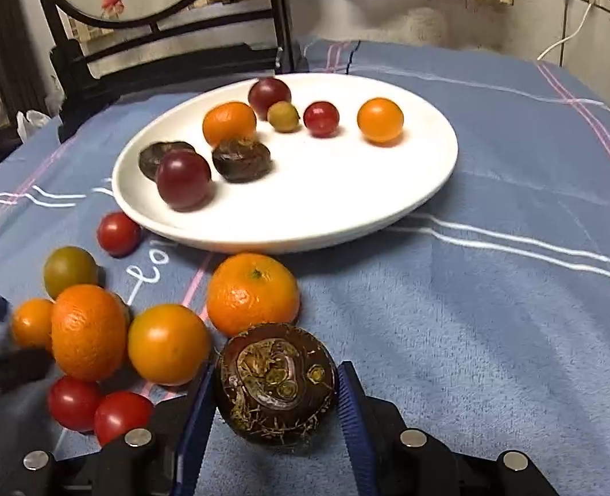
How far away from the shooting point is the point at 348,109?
0.32 metres

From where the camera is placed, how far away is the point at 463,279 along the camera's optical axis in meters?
0.18

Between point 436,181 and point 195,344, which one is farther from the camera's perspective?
point 436,181

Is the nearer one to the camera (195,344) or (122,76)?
(195,344)

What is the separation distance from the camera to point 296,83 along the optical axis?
13.34 inches

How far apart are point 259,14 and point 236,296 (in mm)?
362

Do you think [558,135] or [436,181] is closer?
[436,181]

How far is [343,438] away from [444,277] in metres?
0.10

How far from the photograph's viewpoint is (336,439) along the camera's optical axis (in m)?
0.13

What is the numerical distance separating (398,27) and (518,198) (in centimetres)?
91.9

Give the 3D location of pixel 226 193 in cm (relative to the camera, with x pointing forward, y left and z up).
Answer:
(24.5, 5.5, 3.9)

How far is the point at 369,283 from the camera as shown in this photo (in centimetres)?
18.3

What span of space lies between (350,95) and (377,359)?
0.863 feet

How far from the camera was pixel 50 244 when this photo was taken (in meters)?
0.24

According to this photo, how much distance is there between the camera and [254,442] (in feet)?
0.34

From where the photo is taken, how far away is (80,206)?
0.27 meters

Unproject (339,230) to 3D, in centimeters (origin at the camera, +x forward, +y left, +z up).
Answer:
(16.3, -1.6, 0.8)
